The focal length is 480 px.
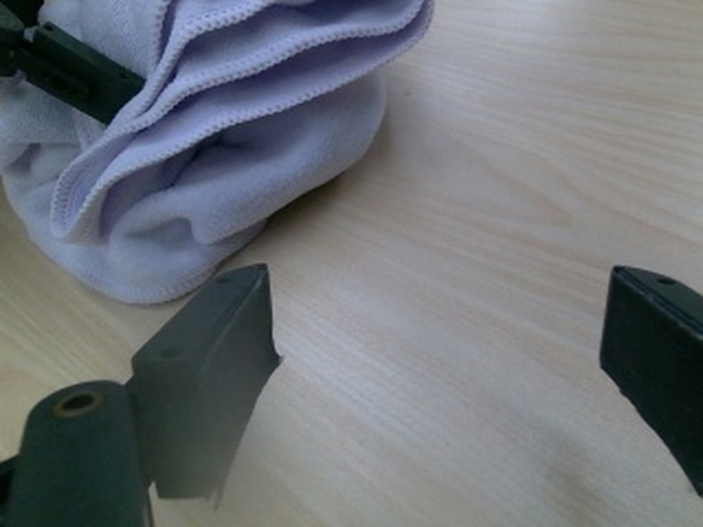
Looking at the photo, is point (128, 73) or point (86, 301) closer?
point (128, 73)

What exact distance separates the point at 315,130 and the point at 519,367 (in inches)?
4.31

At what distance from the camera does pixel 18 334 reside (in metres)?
0.20

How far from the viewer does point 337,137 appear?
0.18 metres

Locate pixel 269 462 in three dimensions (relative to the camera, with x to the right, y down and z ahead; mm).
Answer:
(-25, 61, 148)

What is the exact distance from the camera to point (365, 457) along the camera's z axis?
0.14 metres

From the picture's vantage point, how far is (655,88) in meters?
0.21

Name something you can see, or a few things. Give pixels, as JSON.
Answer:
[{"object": "towel", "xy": [203, 143]}]

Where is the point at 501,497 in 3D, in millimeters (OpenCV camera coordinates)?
(41, 64, 126)

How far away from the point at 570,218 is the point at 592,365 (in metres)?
0.06

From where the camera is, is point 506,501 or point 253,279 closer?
point 253,279

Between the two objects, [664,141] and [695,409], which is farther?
[664,141]

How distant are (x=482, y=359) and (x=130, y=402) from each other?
0.11 m

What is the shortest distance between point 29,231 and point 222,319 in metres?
0.20

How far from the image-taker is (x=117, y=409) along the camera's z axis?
63 millimetres

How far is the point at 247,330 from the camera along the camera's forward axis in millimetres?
88

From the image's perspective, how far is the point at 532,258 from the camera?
0.554 feet

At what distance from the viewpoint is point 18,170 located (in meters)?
0.22
